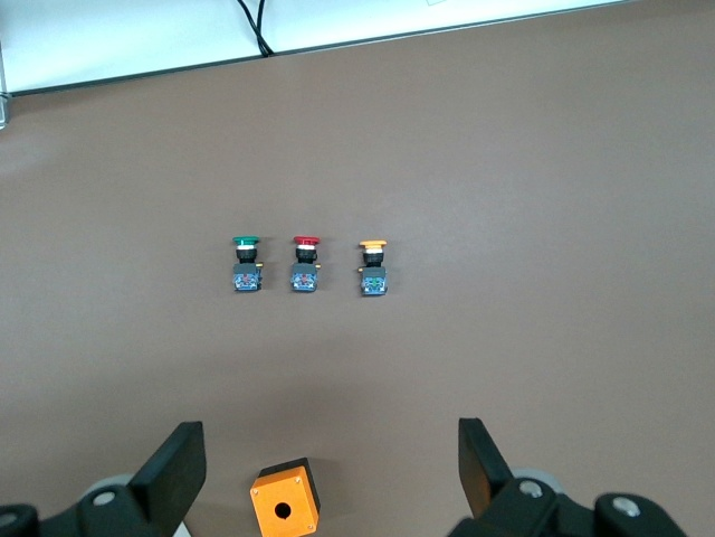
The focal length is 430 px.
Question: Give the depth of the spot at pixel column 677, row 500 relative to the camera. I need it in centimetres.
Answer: The depth is 61.7 cm.

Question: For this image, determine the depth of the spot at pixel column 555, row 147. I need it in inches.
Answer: Approximately 24.9 in.

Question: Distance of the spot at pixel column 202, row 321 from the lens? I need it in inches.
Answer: Looks like 25.2 in.

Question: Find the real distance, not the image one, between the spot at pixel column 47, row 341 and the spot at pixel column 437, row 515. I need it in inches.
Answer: About 24.9 in.

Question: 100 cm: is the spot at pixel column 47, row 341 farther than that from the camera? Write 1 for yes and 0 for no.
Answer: 0

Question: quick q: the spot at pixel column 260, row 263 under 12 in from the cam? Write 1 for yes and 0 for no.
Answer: 0

